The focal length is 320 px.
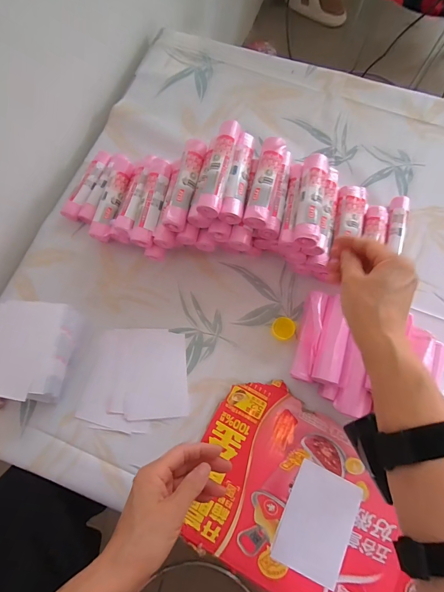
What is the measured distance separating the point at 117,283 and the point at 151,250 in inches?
3.23

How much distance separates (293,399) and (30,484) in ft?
1.149

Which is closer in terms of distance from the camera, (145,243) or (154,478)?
(154,478)

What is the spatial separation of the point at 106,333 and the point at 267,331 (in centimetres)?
23.0

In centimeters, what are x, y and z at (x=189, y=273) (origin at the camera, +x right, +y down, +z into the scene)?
(-4.9, -3.3, 48.4)

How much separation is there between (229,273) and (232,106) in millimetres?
312

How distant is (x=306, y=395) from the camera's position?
1.419 ft

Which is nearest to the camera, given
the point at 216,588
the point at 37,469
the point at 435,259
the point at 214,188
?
the point at 214,188

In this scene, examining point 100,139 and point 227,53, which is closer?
point 100,139

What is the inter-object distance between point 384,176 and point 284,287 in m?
0.252

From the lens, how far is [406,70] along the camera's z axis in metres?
1.158

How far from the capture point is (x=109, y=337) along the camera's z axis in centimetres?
46.2

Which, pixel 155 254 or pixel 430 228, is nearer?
pixel 155 254

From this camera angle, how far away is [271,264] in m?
0.491

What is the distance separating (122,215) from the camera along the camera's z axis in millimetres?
432

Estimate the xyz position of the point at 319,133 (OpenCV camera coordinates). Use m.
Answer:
(0.167, -0.278, 0.553)

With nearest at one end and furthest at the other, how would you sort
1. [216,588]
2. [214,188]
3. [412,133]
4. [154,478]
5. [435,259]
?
[154,478]
[214,188]
[435,259]
[412,133]
[216,588]

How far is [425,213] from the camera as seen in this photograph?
512 millimetres

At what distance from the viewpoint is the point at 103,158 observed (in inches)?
20.01

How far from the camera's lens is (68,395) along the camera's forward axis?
43.5 centimetres

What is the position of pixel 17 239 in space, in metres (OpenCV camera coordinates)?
(-0.328, -0.090, 0.519)

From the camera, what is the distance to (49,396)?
15.64 inches

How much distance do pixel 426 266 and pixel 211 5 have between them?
838 millimetres
